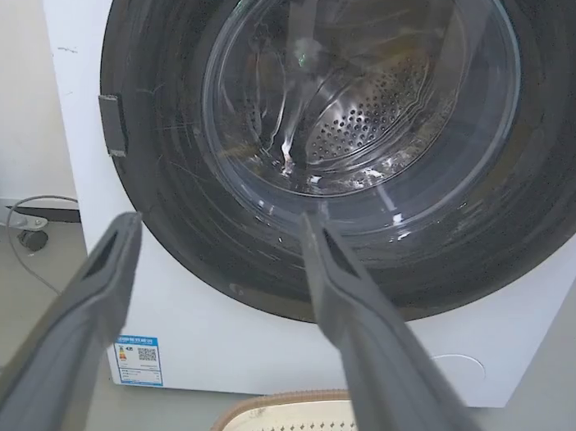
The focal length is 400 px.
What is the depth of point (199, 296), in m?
0.536
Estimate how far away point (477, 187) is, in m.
0.421
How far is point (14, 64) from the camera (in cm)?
96.1
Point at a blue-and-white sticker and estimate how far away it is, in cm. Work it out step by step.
Pixel: (135, 348)
Endpoints: (117, 363), (159, 359)
Size in pixels = sqrt((159 - 117)^2 + (363 - 359)^2) = 42 px
True size ≈ 6.7 cm
Depth = focal length * true size / size in pixels = 400 * 6.7 / 42 = 63.8 cm
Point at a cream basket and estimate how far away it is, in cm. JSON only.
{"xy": [288, 428], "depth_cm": 49.6}
